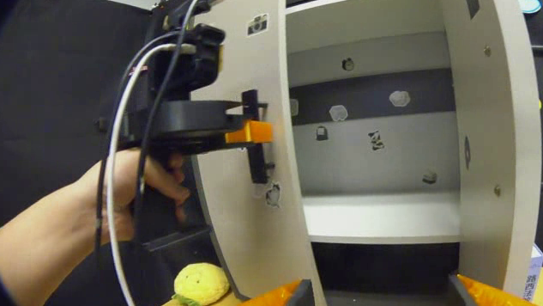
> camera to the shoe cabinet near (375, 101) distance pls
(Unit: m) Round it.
I'd estimate 0.54 m.
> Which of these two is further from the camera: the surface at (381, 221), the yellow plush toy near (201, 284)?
I think the yellow plush toy near (201, 284).
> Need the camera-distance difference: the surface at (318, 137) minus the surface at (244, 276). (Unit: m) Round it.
Around 0.12 m deeper.
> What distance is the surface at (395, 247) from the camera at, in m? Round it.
0.59 m, roughly.
